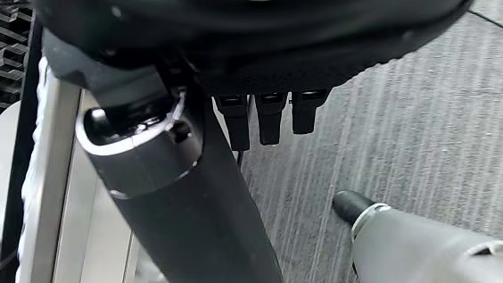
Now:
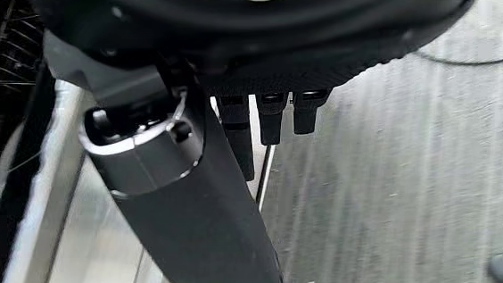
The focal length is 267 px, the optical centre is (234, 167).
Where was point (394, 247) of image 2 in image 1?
[264, 185]
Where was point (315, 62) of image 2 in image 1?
on the gripper
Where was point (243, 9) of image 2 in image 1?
on the gripper
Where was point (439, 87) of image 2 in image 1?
hidden
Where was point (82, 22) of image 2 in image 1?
on the gripper
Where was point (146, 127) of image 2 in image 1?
moved
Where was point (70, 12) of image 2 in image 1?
on the gripper
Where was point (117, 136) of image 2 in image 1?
on the gripper
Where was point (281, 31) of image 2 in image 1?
on the gripper
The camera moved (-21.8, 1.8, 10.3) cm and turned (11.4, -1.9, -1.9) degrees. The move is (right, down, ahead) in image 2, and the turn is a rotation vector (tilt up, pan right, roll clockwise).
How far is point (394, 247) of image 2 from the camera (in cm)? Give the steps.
Same point in image 1: (264, 185)
Lens distortion: small
Corrected for the turn = (264, 185) rotated by (-11.4, 1.9, 1.9) degrees = (273, 241)
Shift in x = 273 − 394 = -121 px
Pixels from centre = 273 − 234 = 39 px
Depth = (focal length × move right − pixels from centre × move ahead) / shift = (267 × (-21.8) − 39 × 10.3) / (-121) = (-5820.6 − 401.7) / (-121) = -6222.3 / (-121) = 51.4 cm
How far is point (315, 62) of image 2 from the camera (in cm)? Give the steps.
Same point in image 1: it moves with the camera, so can't triangulate
Estimated depth ≈ 6.2 cm
